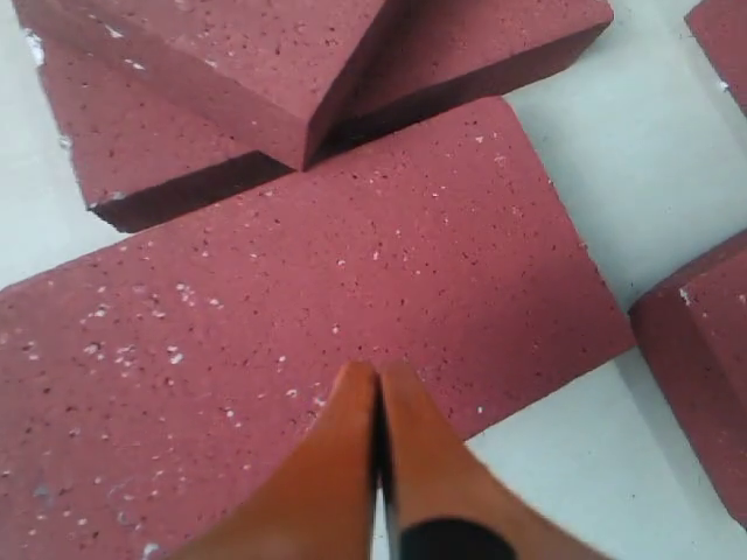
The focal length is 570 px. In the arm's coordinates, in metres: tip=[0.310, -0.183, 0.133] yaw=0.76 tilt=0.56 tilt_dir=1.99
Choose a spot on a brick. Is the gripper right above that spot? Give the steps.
Brick: pixel (691, 320)
Where the gripper would land: (324, 383)
Offset right in the image ≈ 0.143 m
Offset up in the image ≈ 0.024 m
Image right, in the arm's axes = (cos(yaw), sin(yaw)) = (cos(0.76), sin(0.76)) = (0.725, 0.689)
Image up, in the arm's axes = (-sin(yaw), cos(yaw)) = (-0.689, 0.725)
Move = offset right · image right + offset up · image up = 0.143 · (0.725, 0.689) + 0.024 · (-0.689, 0.725) = (0.087, 0.116) m
Target = tip + move = (0.310, -0.183) + (0.087, 0.116) = (0.397, -0.067) m
Length of the move = √(0.087² + 0.116²) = 0.145 m
Lined up (within 0.02 m)? 0.145 ≥ 0.02, so no
